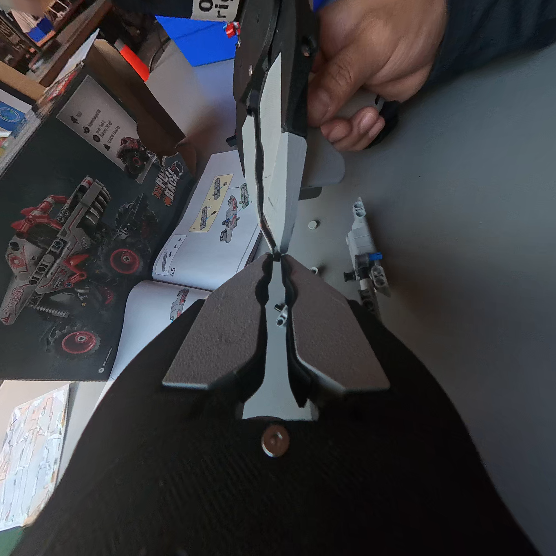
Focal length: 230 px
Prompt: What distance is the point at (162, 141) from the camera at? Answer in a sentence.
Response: The photo places the point at (162, 141) at a depth of 12.6 inches.

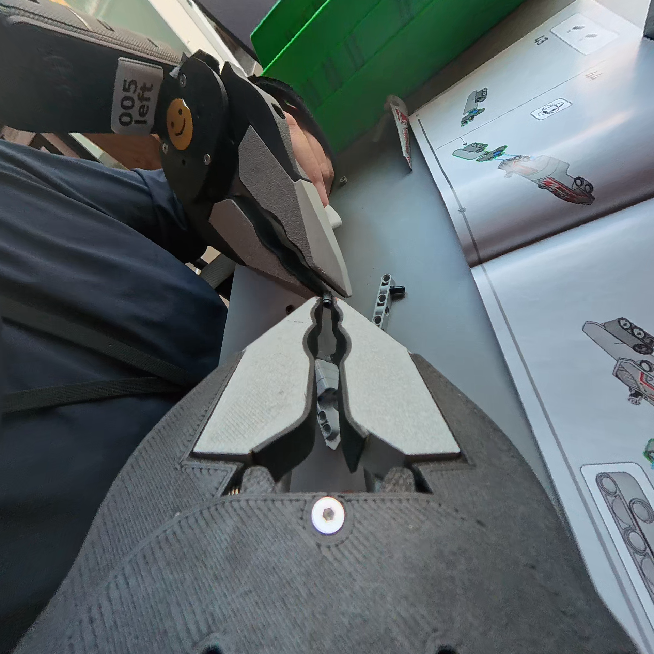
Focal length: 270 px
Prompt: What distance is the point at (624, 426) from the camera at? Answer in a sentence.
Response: The photo places the point at (624, 426) at a depth of 4.1 inches.

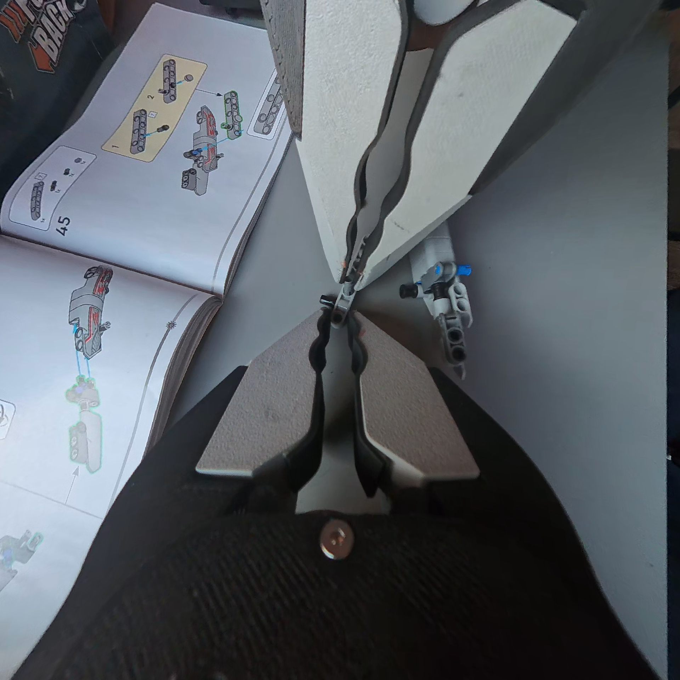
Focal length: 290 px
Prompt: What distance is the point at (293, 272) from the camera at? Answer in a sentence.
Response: The photo places the point at (293, 272) at a depth of 6.3 inches.

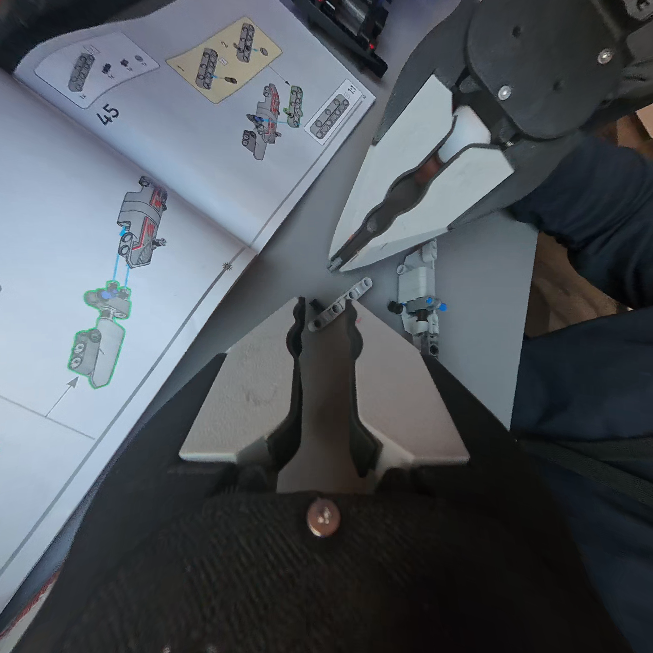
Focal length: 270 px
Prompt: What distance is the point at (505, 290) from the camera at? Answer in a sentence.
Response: The photo places the point at (505, 290) at a depth of 10.7 inches.

